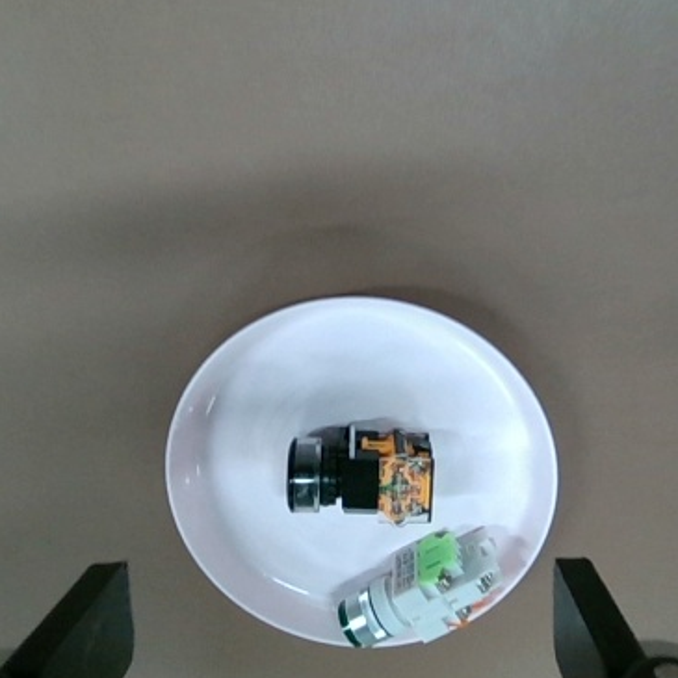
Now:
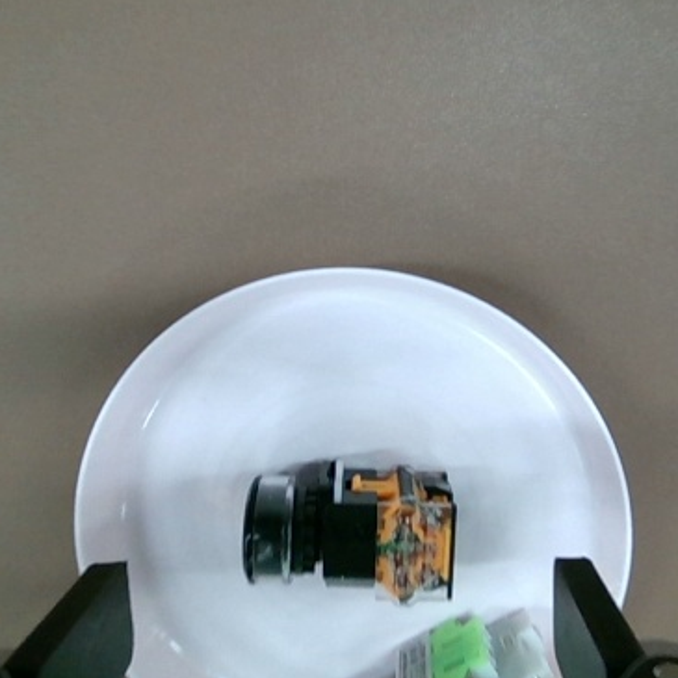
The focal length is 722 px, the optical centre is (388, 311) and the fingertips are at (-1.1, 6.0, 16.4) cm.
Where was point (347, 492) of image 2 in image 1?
[358, 450]
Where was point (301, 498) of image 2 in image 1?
[326, 454]
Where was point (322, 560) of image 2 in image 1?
[341, 496]
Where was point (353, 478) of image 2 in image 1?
[362, 439]
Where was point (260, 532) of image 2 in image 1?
[298, 478]
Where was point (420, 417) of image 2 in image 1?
[410, 394]
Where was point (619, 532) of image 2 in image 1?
[548, 476]
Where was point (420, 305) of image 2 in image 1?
[409, 320]
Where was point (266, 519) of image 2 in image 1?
[302, 469]
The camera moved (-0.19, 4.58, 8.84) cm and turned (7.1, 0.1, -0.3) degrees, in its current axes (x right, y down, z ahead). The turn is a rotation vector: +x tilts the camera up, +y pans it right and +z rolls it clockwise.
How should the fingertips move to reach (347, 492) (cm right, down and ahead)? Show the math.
Same point in image 1: (358, 450)
Lens distortion: small
Without the rotation = (358, 450) rotated by (-7.1, -0.1, 0.3) degrees = (355, 545)
Shift in y = 545 - 492 = 53 px
Pixels from centre = 545 - 311 = 234 px
Depth = (focal length × move down - pixels from centre × move ahead) / shift = (722 × 4.58 - 234 × 8.84) / 53 = (3306.76 - 2068.56) / 53 = 1238.2 / 53 = 23.4 cm
Right of the camera = (x - centre x) × depth / focal length = (347 - 388) × 23.4 / 722 = -1.3 cm
Down from the camera = (y - centre y) × depth / focal length = (492 - 311) × 23.4 / 722 = 5.9 cm
Offset = (right, down, depth) - fingertips = (-1.3, 5.9, 23.4) - (-1.1, 6.0, 16.4) = (-0.2, -0.1, 7.0) cm
Is that point where the fingertips would close? no
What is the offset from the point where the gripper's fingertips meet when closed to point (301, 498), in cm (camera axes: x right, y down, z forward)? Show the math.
Same point in image 1: (326, 454)
Lens distortion: small
Without the rotation = (326, 454) rotated by (-7.1, -0.1, 0.3) degrees = (322, 550)
Shift in y = 550 - 498 = 52 px
Pixels from centre = 550 - 311 = 239 px
Depth = (focal length × move down - pixels from centre × move ahead) / shift = (722 × 4.58 - 239 × 8.84) / 52 = (3306.76 - 2112.76) / 52 = 1194 / 52 = 23.0 cm
Right of the camera = (x - centre x) × depth / focal length = (301 - 388) × 23.0 / 722 = -2.8 cm
Down from the camera = (y - centre y) × depth / focal length = (498 - 311) × 23.0 / 722 = 6.0 cm
Offset = (right, down, depth) - fingertips = (-2.8, 6.0, 23.0) - (-1.1, 6.0, 16.4) = (-1.7, 0.0, 6.6) cm
Is that point where the fingertips would close? no
